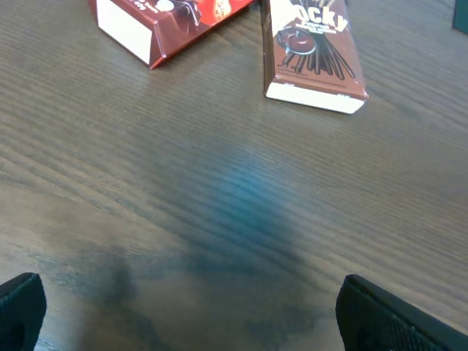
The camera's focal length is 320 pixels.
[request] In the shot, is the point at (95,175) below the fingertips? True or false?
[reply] False.
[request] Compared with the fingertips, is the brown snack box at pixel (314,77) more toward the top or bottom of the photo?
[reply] Top.
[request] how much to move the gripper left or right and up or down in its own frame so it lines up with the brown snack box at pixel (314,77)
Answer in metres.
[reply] 0.095 to the right; 0.035 up
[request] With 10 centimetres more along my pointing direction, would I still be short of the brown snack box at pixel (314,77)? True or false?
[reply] True.
